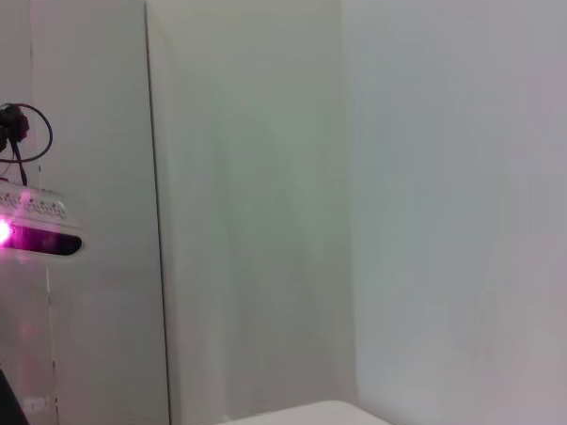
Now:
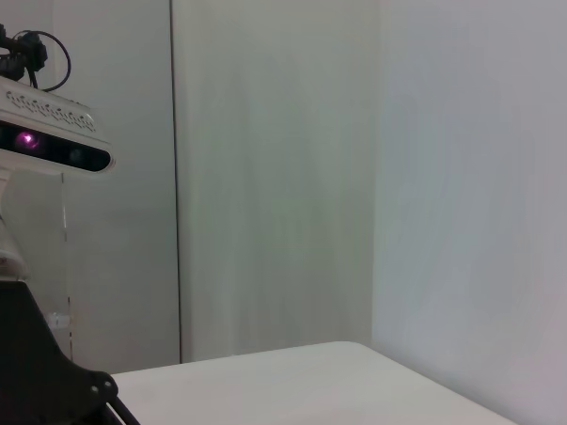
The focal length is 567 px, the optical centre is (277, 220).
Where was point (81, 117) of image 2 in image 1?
[53, 205]
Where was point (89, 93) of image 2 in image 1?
[71, 157]
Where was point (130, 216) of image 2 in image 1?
[114, 276]
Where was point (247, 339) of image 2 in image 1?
[236, 397]
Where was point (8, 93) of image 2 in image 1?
out of view
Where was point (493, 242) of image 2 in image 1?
[463, 295]
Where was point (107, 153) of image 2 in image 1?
[79, 238]
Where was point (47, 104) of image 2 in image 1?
[19, 197]
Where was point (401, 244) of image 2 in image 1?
[378, 299]
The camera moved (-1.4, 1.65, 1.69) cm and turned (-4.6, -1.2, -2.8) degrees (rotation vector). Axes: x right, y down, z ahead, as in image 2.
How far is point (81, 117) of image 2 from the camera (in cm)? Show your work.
Match in image 1: (53, 205)
Lens distortion: small
Without the rotation = (53, 205) rotated by (4.6, 1.2, 2.8) degrees = (67, 149)
Shift in y = 149 - 117 = 32 px
Pixels from centre = 149 - 220 = -71 px
Depth = (focal length * move down - pixels from centre * move ahead) / shift = (567 * 1.65 - (-71) * 1.69) / 32 = (935.55 - (-119.99)) / 32 = 1055.54 / 32 = 33.0 cm
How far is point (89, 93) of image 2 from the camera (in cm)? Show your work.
Match in image 1: (71, 157)
Lens distortion: small
Without the rotation = (71, 157) rotated by (4.6, 1.2, 2.8) degrees = (86, 101)
Shift in y = 101 - 93 = 8 px, too small to triangulate
Estimated depth ≈ 155.8 cm
